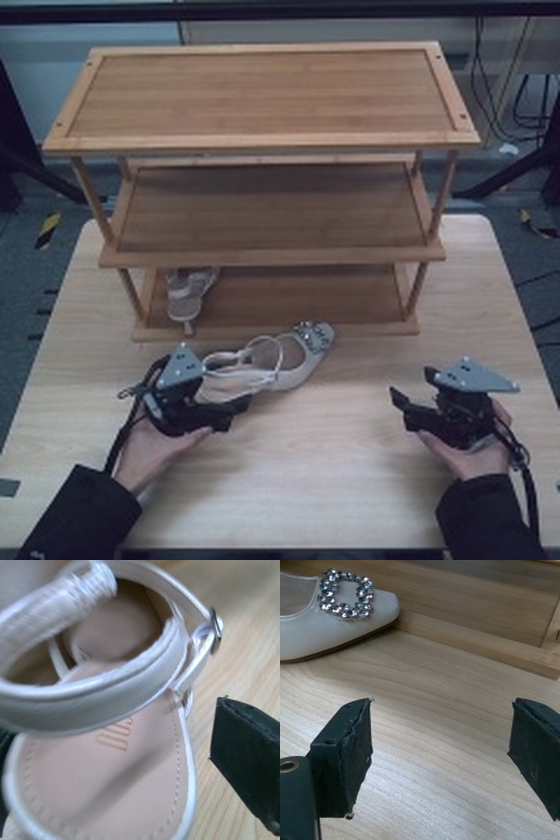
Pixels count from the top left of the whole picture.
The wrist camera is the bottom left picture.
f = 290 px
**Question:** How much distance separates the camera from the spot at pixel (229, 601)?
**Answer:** About 27.9 cm.

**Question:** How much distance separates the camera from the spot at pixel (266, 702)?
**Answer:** About 20.1 cm.

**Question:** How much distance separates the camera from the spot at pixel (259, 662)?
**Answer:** About 22.7 cm.

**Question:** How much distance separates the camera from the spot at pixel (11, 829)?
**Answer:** About 10.1 cm.

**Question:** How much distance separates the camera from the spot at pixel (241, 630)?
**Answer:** About 25.2 cm.

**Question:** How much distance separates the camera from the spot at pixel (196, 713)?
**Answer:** About 18.1 cm.

